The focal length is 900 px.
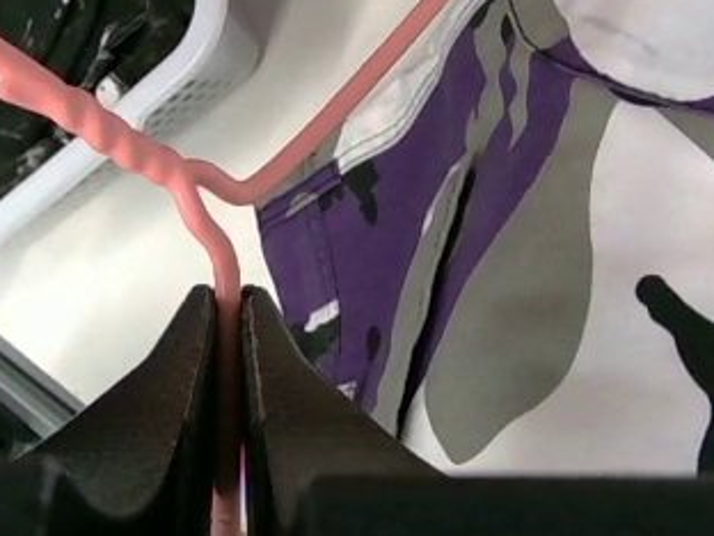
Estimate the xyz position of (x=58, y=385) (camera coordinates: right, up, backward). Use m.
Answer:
(-0.171, -0.068, -0.501)

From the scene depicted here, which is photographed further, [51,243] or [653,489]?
[51,243]

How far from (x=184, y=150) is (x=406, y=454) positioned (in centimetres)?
40.7

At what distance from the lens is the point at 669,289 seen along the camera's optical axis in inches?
8.38

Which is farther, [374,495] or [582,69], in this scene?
[582,69]

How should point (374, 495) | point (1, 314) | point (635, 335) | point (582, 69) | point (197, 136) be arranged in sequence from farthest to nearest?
point (1, 314) > point (197, 136) > point (582, 69) > point (635, 335) > point (374, 495)

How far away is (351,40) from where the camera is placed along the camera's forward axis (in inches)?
17.02

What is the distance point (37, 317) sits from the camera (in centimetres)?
51.0

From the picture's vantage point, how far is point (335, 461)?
3.16 inches

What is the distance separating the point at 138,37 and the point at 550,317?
265 mm

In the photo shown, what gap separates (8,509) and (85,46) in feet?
1.434

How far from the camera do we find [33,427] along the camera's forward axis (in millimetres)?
500

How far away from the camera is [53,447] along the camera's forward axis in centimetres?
8.1

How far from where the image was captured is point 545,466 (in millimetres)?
214

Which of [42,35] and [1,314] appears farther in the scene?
[1,314]

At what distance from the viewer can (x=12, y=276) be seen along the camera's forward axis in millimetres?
520

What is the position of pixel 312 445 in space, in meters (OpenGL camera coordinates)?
(-0.004, -0.016, -0.084)

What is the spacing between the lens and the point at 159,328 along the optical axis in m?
0.473

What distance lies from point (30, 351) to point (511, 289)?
0.365 meters

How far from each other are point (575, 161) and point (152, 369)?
15.3 centimetres

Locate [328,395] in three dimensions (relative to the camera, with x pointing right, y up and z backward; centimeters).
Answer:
(-0.3, -1.4, -9.9)

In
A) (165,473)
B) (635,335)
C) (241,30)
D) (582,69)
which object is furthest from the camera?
(241,30)

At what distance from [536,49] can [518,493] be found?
0.236 metres
